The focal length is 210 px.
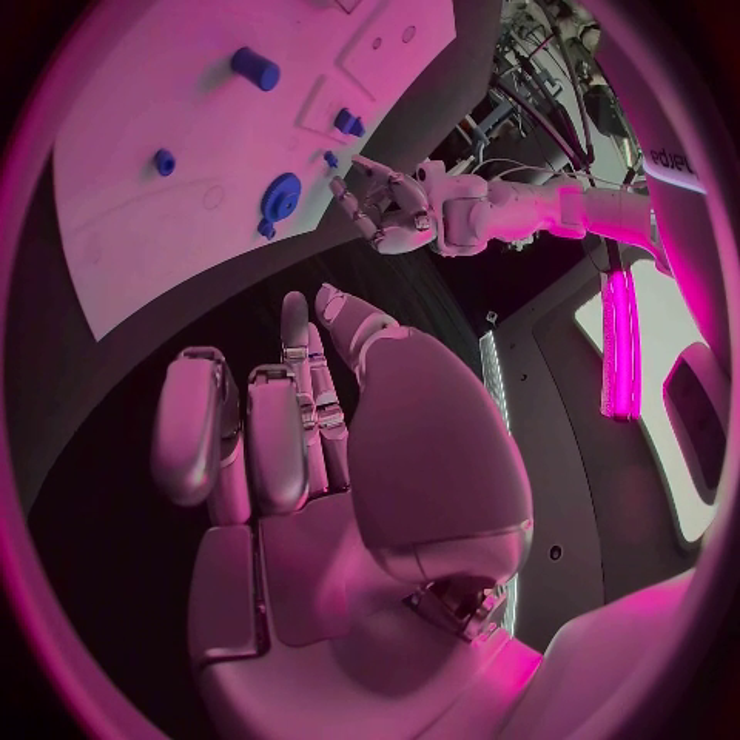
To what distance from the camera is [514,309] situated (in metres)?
2.43

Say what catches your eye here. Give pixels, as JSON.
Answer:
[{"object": "board", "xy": [139, 232]}]

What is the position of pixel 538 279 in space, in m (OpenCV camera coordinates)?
(2.349, -0.961, 2.107)

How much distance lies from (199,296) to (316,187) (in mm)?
229

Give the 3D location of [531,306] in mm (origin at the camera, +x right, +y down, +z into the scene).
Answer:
(2252, -680, 2218)

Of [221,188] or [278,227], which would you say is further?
[278,227]

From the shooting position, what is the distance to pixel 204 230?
0.548 ft

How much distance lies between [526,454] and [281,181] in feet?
6.51

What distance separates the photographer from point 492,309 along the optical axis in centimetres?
255.1

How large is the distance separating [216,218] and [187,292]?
3.69 inches

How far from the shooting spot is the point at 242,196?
0.595ft

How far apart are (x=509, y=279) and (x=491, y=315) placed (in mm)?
488

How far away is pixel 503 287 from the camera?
235.8 cm

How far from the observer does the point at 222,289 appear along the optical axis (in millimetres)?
278

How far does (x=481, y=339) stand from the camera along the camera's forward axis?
277.9cm

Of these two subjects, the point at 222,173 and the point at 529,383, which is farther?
the point at 529,383

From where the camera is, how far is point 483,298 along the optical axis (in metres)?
2.53

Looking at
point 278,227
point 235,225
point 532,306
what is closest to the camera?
point 235,225
